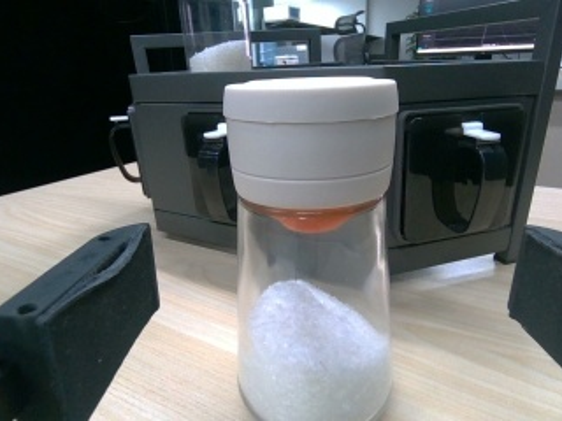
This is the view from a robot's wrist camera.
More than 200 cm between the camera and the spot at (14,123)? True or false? False.
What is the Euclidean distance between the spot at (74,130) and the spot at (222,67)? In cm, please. 129.4 cm.
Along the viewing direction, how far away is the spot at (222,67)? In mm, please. 314 mm.
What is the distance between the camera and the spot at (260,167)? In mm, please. 115 mm.
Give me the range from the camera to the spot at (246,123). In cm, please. 11.3 cm.
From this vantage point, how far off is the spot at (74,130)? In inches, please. 55.0 in.
